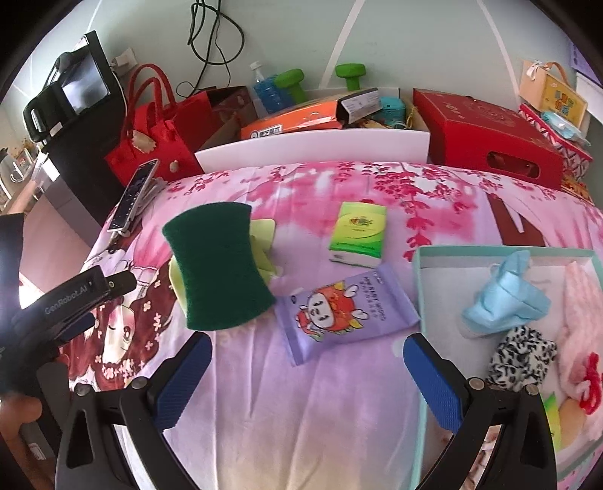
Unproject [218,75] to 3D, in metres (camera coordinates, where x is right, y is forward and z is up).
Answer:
(-0.242, 0.445, 0.526)

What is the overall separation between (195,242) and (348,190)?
18.5cm

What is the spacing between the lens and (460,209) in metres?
0.22

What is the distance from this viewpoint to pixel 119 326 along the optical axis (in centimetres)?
21.4

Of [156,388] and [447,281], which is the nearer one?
[156,388]

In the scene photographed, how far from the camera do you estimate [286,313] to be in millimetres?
178

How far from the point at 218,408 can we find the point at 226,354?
4.9cm

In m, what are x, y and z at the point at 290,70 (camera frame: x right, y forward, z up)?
(-0.034, 0.398, 0.457)

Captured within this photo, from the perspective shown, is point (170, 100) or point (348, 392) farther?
point (170, 100)

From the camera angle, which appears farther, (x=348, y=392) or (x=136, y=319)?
(x=136, y=319)

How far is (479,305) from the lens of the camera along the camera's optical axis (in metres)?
0.12

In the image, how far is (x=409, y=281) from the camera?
0.19 m

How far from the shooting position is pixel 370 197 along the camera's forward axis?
0.25 m

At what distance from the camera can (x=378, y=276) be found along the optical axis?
0.601ft

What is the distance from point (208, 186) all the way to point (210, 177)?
2.9cm

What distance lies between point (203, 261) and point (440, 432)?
215mm

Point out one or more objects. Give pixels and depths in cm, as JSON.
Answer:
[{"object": "scouring sponge", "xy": [217, 264], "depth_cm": 16.3}, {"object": "teal tray", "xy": [501, 252], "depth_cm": 15.4}]

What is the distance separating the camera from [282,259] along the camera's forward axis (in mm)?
225
